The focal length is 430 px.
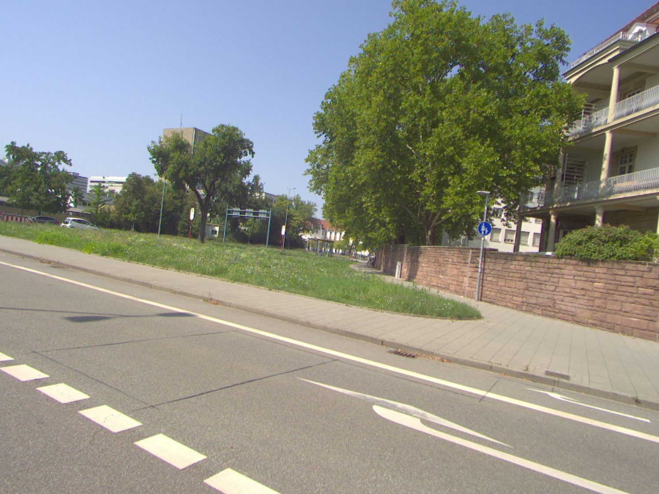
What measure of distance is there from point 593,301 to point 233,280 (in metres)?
11.9

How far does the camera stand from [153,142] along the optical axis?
37.2 meters

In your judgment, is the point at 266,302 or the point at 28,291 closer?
the point at 28,291

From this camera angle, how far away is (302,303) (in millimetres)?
11770

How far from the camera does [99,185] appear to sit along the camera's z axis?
238 ft

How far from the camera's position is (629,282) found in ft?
45.7

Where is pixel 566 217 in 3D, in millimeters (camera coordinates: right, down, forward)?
(18135, -2155, 34700)

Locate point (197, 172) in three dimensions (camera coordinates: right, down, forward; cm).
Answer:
(-1160, -626, 3745)

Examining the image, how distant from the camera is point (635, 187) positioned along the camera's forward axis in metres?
24.5

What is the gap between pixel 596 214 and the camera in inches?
1236

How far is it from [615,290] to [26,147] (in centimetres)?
7574

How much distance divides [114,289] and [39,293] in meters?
2.16

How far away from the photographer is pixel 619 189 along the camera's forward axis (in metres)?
25.7

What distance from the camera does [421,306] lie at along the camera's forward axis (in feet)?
40.2

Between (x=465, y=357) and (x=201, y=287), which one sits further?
(x=201, y=287)

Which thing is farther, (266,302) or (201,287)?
(201,287)

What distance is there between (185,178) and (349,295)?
2769 centimetres

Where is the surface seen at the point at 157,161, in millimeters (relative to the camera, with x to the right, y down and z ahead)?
(-15173, -7272, 37369)

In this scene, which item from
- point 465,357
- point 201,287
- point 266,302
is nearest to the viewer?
point 465,357

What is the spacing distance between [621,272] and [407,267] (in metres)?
16.2

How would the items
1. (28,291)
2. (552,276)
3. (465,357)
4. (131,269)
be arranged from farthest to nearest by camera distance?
(552,276), (131,269), (28,291), (465,357)

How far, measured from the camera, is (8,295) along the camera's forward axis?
786 centimetres

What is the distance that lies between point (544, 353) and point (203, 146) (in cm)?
3423
